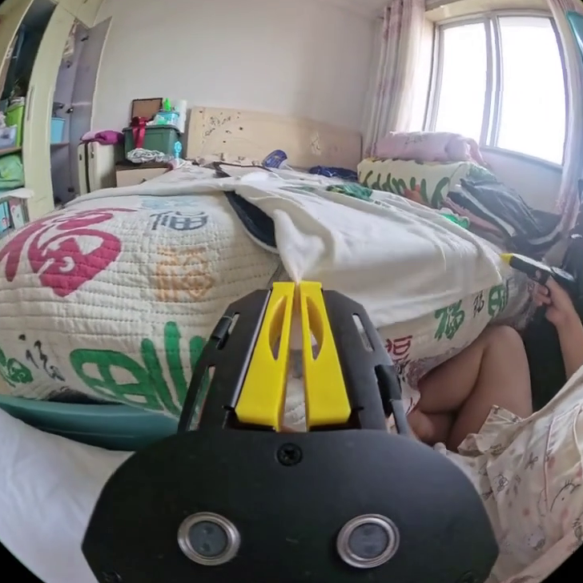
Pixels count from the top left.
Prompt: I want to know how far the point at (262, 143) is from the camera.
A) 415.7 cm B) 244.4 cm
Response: B

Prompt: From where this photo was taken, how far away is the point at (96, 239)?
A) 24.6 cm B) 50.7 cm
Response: A

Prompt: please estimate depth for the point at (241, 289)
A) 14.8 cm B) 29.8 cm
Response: B

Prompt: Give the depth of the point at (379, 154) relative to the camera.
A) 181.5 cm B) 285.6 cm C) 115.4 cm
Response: A

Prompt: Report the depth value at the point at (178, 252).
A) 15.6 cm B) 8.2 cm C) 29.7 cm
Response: C

